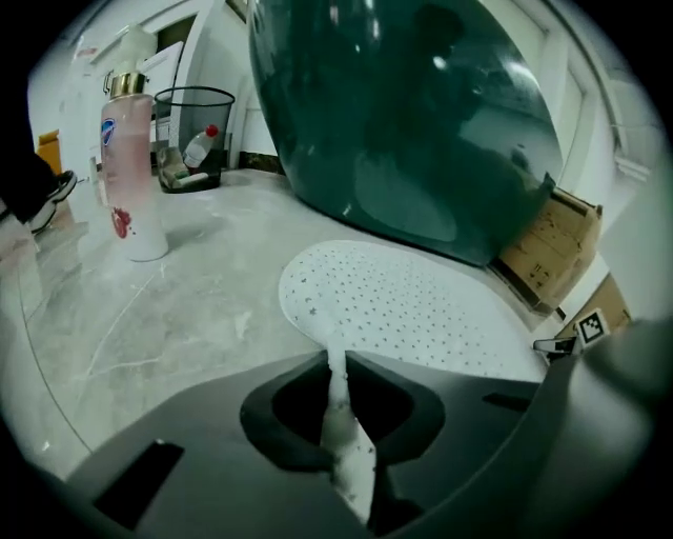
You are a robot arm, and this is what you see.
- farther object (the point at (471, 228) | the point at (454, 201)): The point at (471, 228)
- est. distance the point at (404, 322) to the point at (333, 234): 215 millimeters
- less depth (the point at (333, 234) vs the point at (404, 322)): The point at (404, 322)
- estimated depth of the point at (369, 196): 320 millimeters
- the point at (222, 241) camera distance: 196 millimeters
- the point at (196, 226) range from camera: 205 millimeters
